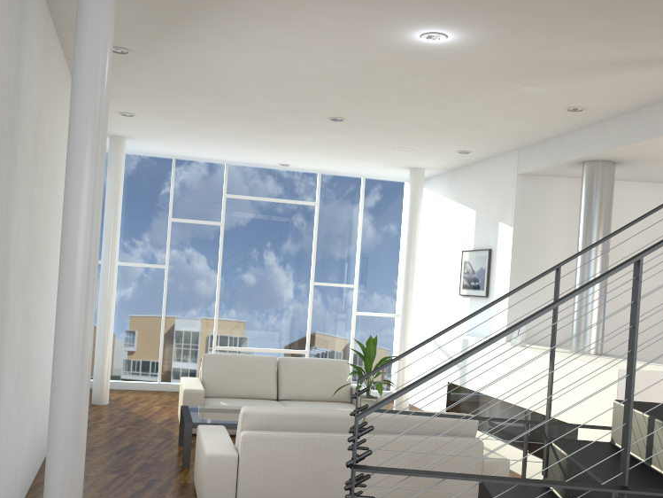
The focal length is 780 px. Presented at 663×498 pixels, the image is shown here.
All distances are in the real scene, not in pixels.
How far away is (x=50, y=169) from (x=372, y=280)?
194 inches

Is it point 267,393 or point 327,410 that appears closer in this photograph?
point 327,410

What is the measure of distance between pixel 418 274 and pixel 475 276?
1497mm

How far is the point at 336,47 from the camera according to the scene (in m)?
4.04

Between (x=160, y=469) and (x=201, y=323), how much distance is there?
3.50 metres

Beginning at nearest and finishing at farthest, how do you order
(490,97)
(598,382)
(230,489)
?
(230,489) < (598,382) < (490,97)

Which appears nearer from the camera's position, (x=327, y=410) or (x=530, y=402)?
(x=327, y=410)

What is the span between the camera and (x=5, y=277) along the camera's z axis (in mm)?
2986

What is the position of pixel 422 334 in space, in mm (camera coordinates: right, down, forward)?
(947, 889, 8139)

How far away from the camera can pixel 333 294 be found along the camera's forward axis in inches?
337

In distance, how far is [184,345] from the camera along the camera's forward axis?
8148mm

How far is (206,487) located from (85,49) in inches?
82.0

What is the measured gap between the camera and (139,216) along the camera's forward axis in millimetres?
8075

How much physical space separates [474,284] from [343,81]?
2872 mm

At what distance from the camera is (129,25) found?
3897mm

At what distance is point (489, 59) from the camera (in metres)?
4.08

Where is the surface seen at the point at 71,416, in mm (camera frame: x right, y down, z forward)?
(-1003, 646, 2983)

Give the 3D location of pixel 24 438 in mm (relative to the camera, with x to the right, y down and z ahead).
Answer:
(-1515, 932, 3808)

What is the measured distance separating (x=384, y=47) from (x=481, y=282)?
10.8 ft

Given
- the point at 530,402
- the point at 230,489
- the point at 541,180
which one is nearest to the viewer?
the point at 230,489

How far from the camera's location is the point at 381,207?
8721mm

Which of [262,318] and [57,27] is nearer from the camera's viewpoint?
[57,27]

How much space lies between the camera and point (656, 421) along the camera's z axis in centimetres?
258
